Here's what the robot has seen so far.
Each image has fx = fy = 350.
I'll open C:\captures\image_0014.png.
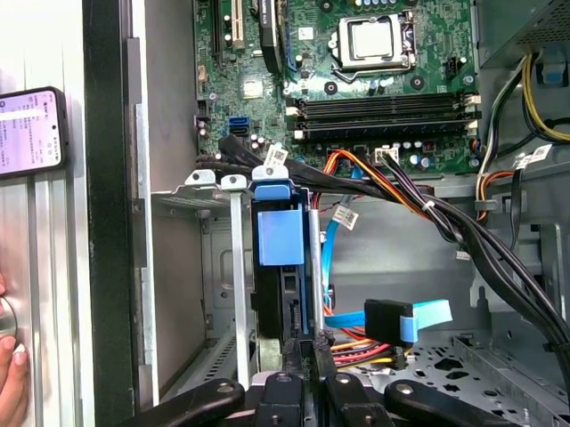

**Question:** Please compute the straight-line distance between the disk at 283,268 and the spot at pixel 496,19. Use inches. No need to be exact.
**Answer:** 11 in

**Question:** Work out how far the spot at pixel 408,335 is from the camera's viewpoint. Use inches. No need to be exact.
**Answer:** 6 in

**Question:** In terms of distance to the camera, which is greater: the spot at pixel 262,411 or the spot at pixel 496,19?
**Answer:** the spot at pixel 496,19

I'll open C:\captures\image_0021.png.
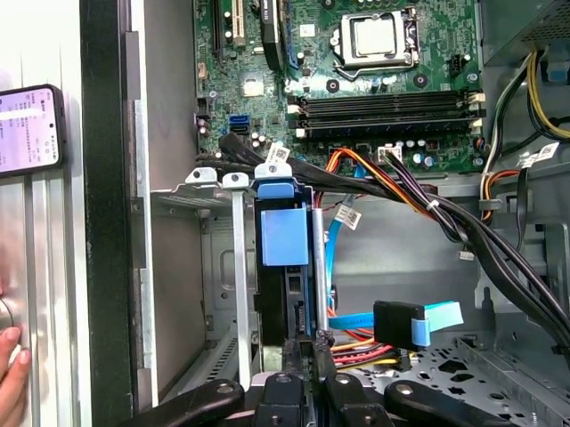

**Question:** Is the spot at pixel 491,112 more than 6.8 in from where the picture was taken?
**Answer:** yes

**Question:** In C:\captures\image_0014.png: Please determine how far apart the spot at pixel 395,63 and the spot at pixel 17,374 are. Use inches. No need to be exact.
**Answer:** 18 in

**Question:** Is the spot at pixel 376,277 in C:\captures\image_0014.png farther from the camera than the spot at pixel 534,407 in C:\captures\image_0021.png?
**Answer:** yes

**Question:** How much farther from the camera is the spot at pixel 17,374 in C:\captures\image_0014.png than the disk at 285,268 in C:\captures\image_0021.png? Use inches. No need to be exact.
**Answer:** 6 in

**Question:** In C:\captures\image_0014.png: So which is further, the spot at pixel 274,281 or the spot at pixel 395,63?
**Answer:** the spot at pixel 395,63

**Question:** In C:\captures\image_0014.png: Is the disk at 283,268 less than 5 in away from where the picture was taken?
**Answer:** no

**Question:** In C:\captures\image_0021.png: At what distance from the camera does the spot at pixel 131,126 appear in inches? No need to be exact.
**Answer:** 6 in

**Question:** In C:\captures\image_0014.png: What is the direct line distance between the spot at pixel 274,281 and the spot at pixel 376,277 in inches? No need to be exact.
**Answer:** 7 in

